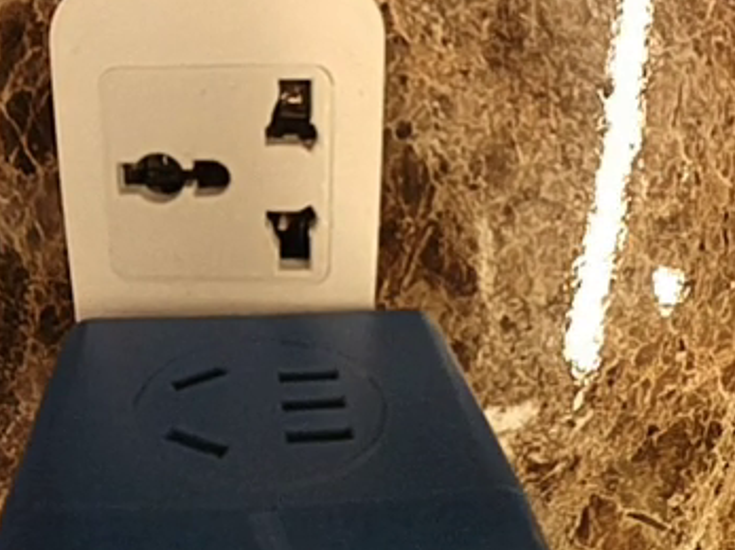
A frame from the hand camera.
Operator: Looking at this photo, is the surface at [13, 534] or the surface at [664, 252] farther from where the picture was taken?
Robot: surface at [664, 252]
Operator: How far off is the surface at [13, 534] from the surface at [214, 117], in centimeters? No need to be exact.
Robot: 6
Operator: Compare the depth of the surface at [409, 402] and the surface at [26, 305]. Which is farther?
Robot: surface at [26, 305]
